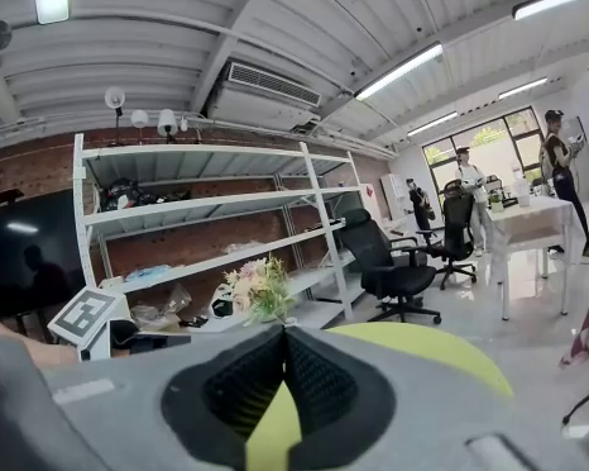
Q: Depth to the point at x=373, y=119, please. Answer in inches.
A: 148.5 inches.
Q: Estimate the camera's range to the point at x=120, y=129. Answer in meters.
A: 1.444 meters.
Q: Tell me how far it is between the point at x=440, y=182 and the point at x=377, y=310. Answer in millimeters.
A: 5071 millimeters.
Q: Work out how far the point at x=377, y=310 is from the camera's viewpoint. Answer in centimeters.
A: 214.2 centimeters.
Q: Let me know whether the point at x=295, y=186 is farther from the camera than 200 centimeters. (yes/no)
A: Yes.
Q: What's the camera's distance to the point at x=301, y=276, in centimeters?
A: 211.8 centimeters.
